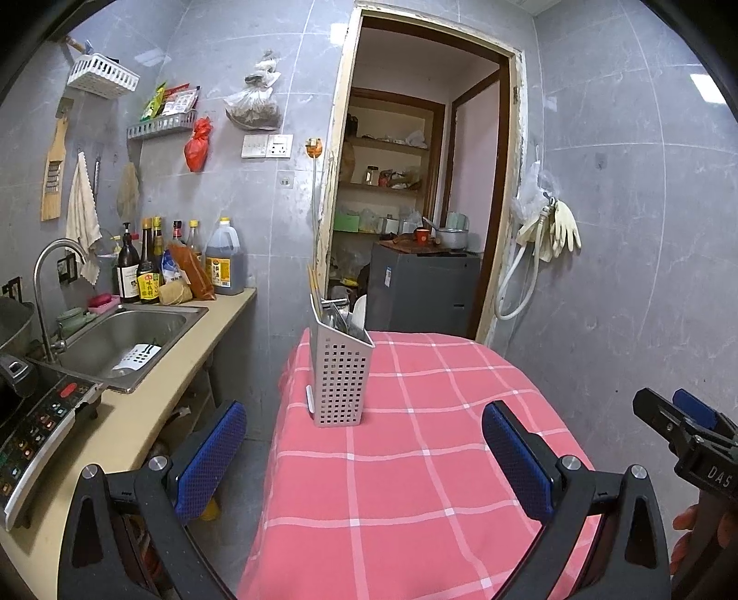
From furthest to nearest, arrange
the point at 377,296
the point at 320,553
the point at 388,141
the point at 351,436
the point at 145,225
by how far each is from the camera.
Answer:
the point at 388,141, the point at 377,296, the point at 145,225, the point at 351,436, the point at 320,553

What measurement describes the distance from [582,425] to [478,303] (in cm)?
69.6

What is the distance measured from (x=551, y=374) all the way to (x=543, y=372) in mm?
49

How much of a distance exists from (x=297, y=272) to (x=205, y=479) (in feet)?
3.055

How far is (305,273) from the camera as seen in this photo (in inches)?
37.96

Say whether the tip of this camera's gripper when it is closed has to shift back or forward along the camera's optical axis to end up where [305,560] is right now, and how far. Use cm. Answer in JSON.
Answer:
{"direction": "forward", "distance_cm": 5.9}

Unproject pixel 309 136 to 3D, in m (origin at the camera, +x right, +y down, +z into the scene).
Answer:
(-0.181, -0.613, 0.785)

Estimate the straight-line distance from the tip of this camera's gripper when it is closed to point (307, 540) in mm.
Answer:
202

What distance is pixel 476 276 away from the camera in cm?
147.4

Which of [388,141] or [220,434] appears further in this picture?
[388,141]

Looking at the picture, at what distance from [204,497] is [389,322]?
1.415 metres

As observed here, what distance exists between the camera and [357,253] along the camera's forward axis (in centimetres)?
218.7

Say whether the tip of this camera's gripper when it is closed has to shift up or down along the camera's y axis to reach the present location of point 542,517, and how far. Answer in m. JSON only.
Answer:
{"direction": "down", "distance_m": 0.021}

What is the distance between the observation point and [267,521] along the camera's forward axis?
0.761ft

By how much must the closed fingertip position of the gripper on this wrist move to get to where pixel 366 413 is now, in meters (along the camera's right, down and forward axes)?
(0.004, 0.111, 0.306)

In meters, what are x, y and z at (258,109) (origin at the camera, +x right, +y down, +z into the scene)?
(-0.324, -0.653, 0.648)

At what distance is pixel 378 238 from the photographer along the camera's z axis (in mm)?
2161

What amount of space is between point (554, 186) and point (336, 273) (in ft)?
5.721

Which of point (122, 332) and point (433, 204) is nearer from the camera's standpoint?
point (122, 332)

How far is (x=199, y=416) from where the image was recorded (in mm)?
812

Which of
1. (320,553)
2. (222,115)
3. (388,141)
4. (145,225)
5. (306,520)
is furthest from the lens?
(388,141)

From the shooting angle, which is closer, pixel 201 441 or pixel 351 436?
pixel 201 441

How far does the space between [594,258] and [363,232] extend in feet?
5.546

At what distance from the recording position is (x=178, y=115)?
22.83 inches

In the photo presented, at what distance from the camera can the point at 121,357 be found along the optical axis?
605 millimetres

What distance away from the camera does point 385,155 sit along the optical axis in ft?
6.687

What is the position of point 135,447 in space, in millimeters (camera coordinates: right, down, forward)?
(-305, 167, 259)
